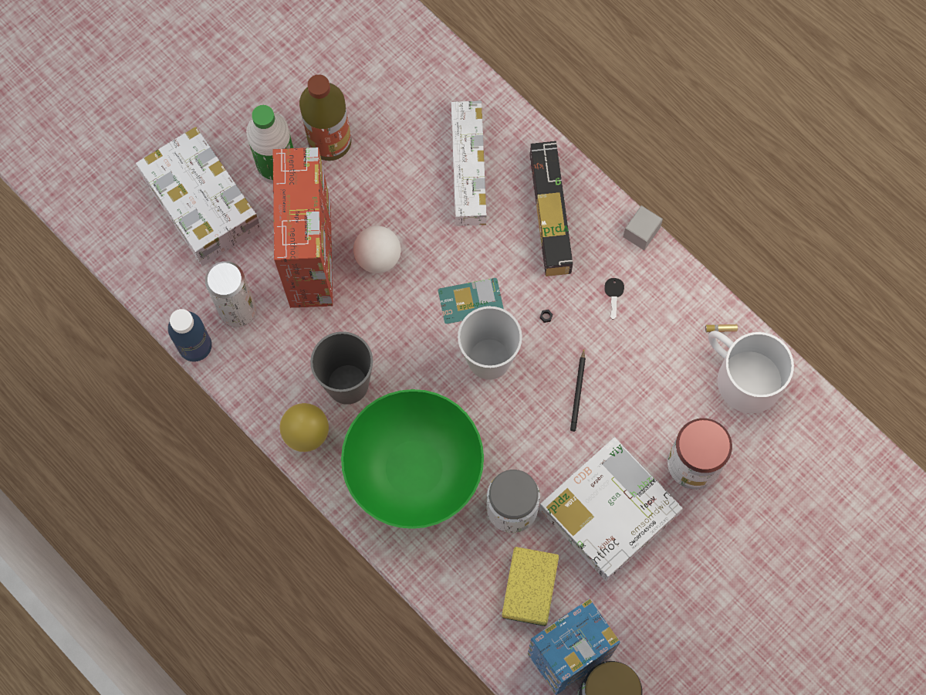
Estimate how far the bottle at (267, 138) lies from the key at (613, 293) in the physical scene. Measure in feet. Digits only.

1.7

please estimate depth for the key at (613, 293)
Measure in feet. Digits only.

7.9

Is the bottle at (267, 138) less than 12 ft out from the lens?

yep

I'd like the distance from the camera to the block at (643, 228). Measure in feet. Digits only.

7.8

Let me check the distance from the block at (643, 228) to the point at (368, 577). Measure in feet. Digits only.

3.2

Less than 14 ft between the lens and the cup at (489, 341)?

yep

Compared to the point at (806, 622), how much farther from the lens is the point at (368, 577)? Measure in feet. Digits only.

2.6

